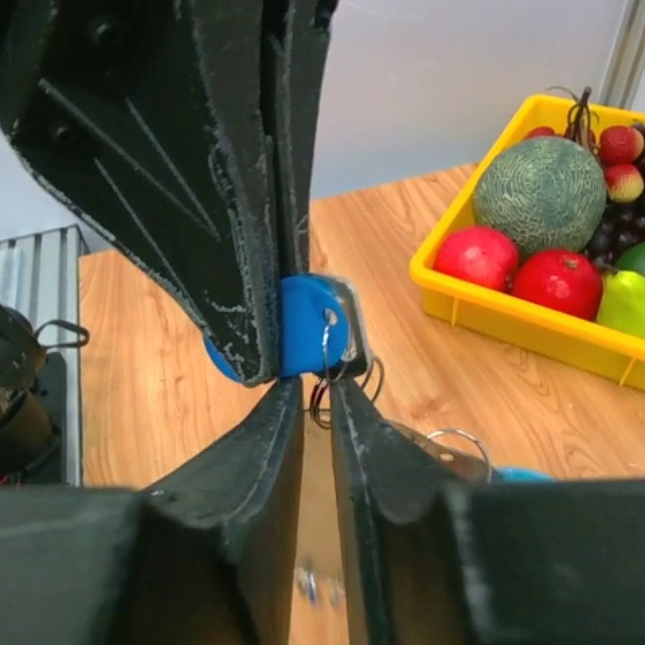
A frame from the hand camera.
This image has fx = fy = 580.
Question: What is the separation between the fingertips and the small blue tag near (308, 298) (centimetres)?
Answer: 3.5 cm

